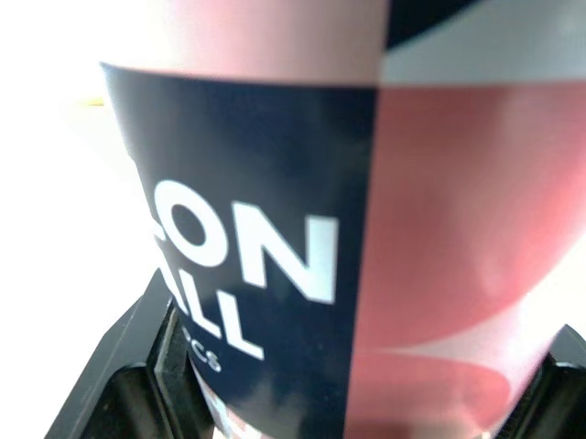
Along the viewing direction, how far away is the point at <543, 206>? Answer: Its depth is about 4.0 centimeters.
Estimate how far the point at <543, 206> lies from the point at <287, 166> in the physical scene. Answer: ~3.0 centimeters
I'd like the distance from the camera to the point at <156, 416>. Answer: It's 6.3 centimeters away.
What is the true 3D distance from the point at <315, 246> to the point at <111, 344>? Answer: About 4.4 centimeters, straight-line.
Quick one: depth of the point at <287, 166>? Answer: Depth: 3.6 centimeters.
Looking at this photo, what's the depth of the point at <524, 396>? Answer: The point at <524, 396> sits about 6.3 centimeters away.
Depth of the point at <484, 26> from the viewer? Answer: That's 3.1 centimeters.
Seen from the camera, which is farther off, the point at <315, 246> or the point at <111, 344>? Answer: The point at <111, 344> is the farther one.
